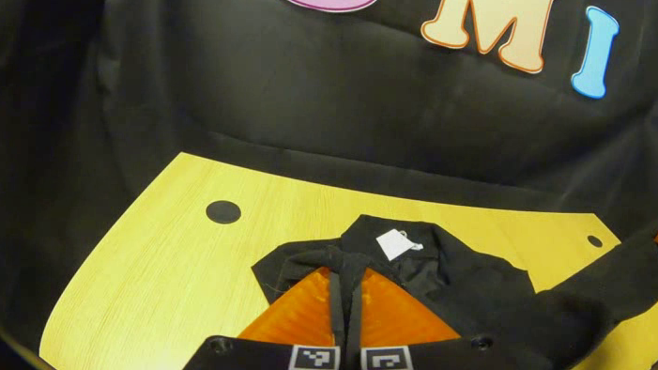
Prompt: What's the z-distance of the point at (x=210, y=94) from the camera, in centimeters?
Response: The point at (x=210, y=94) sits about 61.1 cm away.

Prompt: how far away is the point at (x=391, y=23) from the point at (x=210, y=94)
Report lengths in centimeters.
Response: Estimated: 43.6 cm.

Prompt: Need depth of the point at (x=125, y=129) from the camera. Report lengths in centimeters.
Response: Somewhere near 62.1 cm.

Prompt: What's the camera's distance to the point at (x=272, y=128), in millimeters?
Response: I'd estimate 648 mm.

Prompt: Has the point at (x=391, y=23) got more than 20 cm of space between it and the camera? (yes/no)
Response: yes

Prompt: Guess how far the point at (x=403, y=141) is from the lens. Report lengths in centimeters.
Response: 65.7 cm or so.

